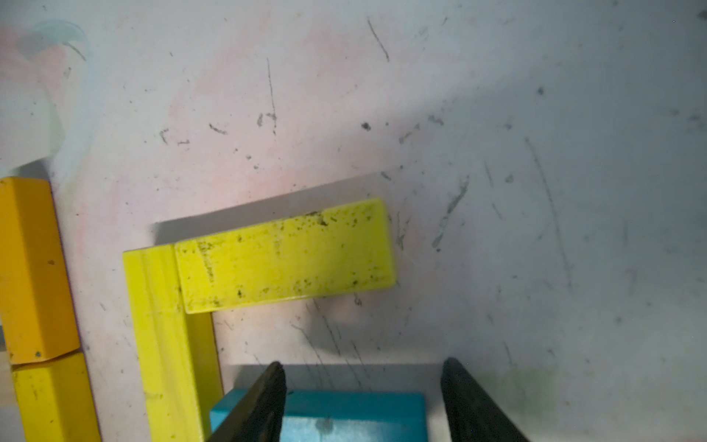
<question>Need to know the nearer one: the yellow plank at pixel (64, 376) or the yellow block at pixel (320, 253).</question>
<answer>Looking at the yellow plank at pixel (64, 376) and the yellow block at pixel (320, 253), what sits nearer the lens is the yellow block.</answer>
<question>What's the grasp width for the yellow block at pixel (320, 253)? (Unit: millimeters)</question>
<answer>In reality, the yellow block at pixel (320, 253) is 29mm wide.</answer>
